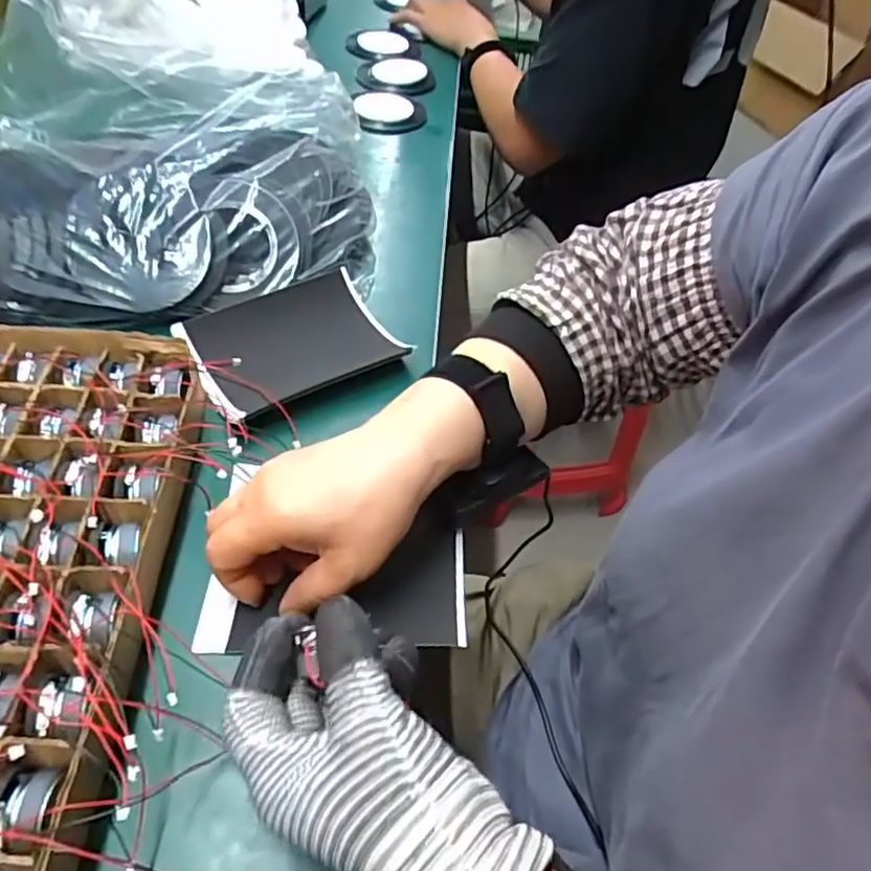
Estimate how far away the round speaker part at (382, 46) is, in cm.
92.2
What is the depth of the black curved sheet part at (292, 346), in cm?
47.0
